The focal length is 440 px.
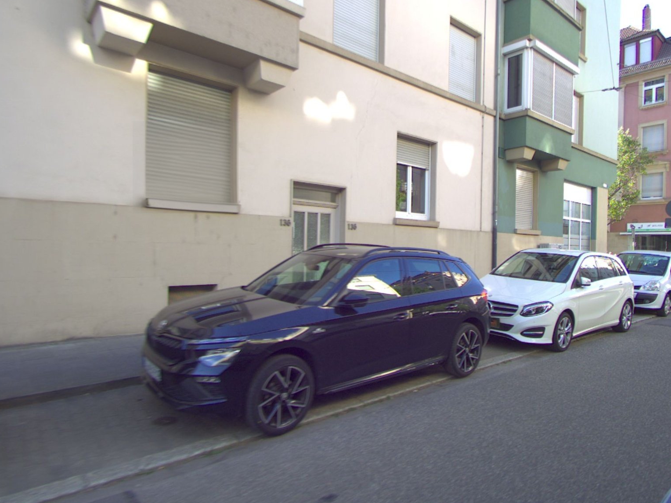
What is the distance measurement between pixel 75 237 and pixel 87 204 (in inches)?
18.0

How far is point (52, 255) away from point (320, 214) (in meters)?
4.64

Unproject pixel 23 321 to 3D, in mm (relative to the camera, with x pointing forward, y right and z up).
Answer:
(5780, -3990, -866)

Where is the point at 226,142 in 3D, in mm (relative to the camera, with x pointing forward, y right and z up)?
(7723, -1902, 1833)

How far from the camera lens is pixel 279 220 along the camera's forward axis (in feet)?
26.6

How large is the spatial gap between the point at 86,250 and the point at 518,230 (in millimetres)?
11565

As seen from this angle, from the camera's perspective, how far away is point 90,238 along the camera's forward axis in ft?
20.4

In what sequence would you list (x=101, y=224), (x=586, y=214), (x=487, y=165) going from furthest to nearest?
(x=586, y=214) → (x=487, y=165) → (x=101, y=224)

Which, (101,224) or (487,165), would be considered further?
(487,165)

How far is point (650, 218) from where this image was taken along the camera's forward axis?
99.0 feet

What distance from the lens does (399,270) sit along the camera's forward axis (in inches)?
187

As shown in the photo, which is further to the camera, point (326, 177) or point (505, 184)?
point (505, 184)

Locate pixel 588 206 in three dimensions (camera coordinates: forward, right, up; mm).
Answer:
(17399, 10386, 1761)

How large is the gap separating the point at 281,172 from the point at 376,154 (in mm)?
2512

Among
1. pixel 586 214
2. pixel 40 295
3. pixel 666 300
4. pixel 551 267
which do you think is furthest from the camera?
pixel 586 214

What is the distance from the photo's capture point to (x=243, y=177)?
7.69m

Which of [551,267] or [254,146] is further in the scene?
[551,267]

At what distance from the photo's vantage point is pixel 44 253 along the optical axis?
5916 mm

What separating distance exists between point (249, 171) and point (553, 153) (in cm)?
1039

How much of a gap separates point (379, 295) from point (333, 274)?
0.87 m

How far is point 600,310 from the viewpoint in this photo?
7.48m

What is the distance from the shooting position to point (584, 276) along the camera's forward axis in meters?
7.07

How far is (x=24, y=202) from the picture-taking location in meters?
5.77
